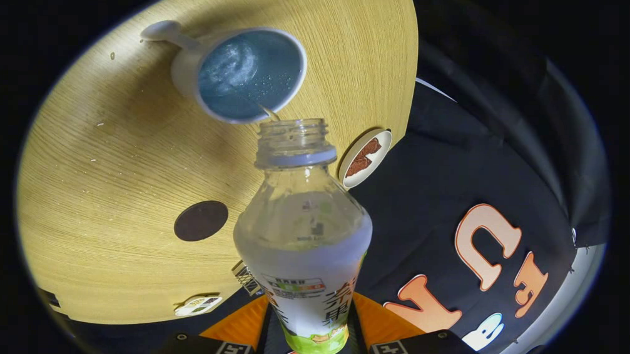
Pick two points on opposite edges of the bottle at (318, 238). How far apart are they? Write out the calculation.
Real size ≈ 5.6 cm
Edges: (237, 219), (366, 250)
Apparent size = √((366 − 237)² + (250 − 219)²) = 133 px
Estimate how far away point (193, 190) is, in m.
0.287
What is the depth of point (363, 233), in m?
0.079
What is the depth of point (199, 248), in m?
0.410
